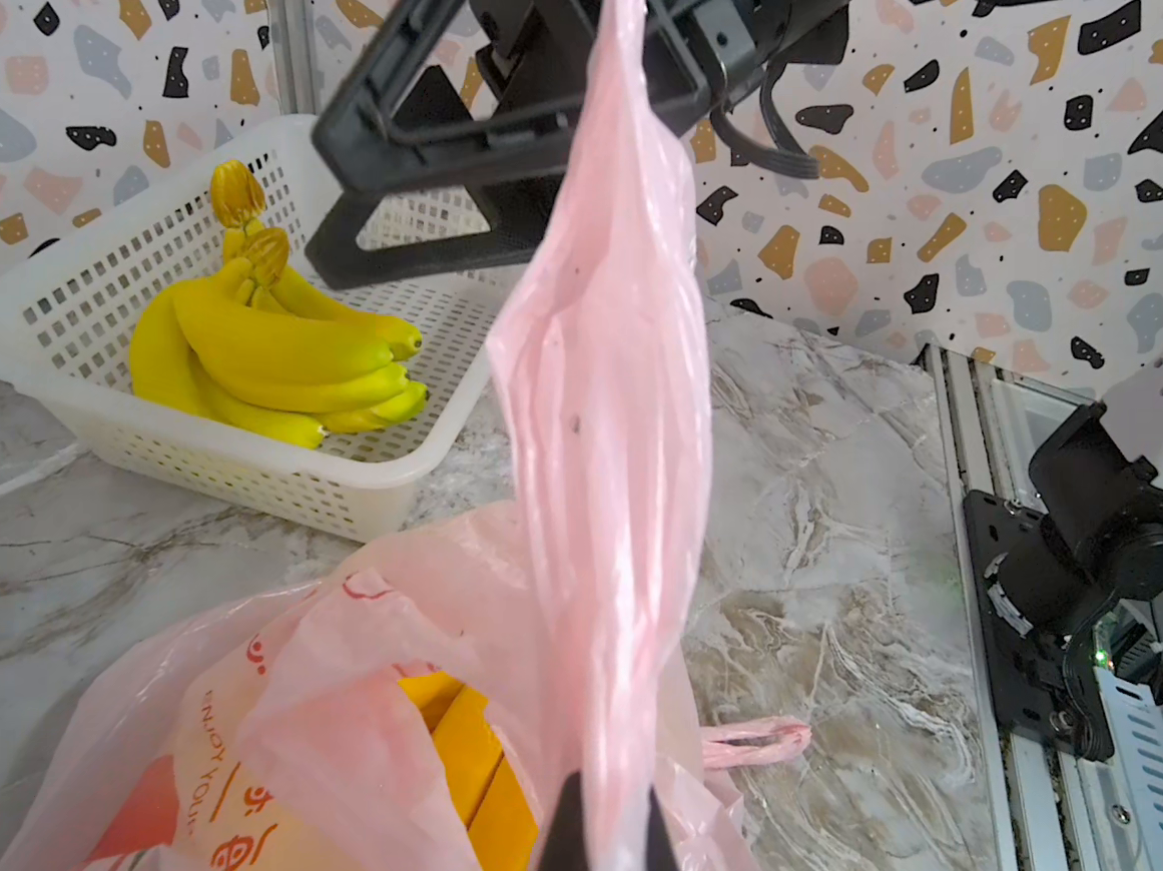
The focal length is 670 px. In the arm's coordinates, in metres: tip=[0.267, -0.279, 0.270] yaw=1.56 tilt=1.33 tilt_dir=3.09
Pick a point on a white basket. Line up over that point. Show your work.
White basket: pixel (6, 308)
Spot straight below the gripper: (613, 805)
Offset right in the image ≈ -0.306 m
Offset up in the image ≈ 0.273 m
Image right, in the arm's axes = (cos(yaw), sin(yaw)) = (cos(1.56), sin(1.56)) = (0.011, 1.000)
Image up, in the arm's axes = (-sin(yaw), cos(yaw)) = (-1.000, 0.011)
Move = offset right * image right + offset up * image up = -0.306 * (0.011, 1.000) + 0.273 * (-1.000, 0.011) = (-0.276, -0.303) m
Goal = tip + move = (0.267, -0.279) + (-0.276, -0.303) = (-0.009, -0.582) m
Length of the move = sqrt((-0.276)^2 + (-0.303)^2) = 0.410 m
Already lined up (within 0.02 m)? 0.410 >= 0.02, so no
